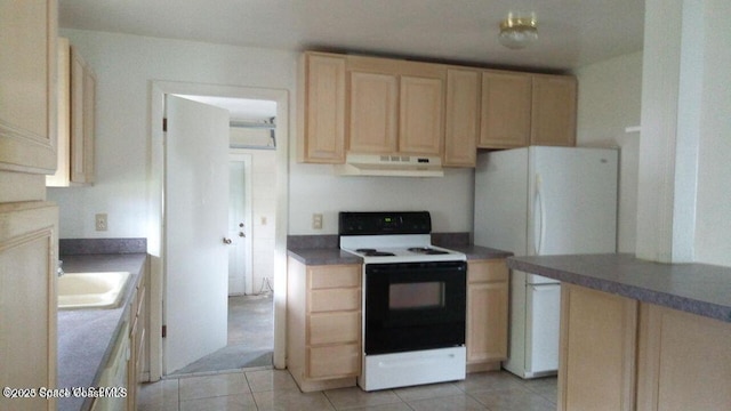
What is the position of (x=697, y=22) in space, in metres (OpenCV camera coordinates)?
(1.18, -0.65, 1.76)

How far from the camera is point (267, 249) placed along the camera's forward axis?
20.4 feet

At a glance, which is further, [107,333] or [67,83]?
[67,83]

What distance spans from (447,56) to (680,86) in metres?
2.19

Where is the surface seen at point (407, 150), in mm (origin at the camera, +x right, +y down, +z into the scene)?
(307, -408, 3635)

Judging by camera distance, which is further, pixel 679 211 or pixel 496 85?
pixel 496 85

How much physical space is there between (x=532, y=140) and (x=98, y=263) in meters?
3.20

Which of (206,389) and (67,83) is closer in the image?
(67,83)

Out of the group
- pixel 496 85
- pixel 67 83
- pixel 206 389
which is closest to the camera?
pixel 67 83

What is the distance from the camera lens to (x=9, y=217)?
1.80 ft

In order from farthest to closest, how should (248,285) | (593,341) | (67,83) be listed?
(248,285), (67,83), (593,341)

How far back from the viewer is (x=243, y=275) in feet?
20.3

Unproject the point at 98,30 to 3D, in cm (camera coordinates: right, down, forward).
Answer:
(-173, -114, 321)

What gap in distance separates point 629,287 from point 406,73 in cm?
257

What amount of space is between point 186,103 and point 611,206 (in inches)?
125

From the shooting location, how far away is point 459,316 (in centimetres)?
344

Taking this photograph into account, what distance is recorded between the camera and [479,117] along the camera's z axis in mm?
3840

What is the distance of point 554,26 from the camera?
3.05 m

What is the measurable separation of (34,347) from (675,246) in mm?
1950

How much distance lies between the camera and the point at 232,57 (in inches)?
139

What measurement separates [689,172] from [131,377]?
240 cm

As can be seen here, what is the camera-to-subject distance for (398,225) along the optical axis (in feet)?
12.6

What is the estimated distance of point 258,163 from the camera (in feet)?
20.2
